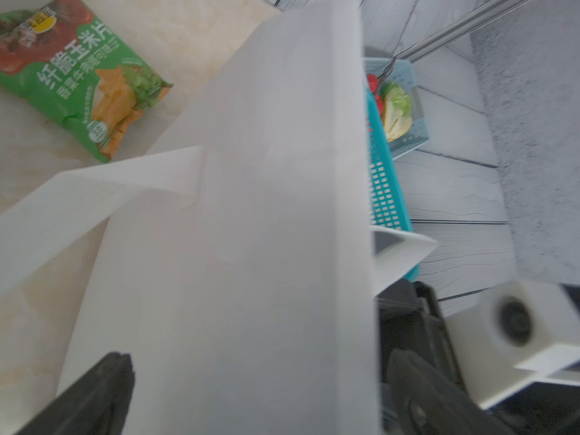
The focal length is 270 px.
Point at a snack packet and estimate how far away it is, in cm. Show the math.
Location: (49, 53)
Endpoints: (27, 100), (97, 18)
Size in pixels = sqrt((97 - 27)^2 + (100 - 18)^2) = 108 px
Real size: about 10.6 cm
Depth = focal length * real size / size in pixels = 270 * 10.6 / 108 = 26.5 cm
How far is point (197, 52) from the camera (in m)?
0.409
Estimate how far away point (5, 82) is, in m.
0.245
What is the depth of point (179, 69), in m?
0.385
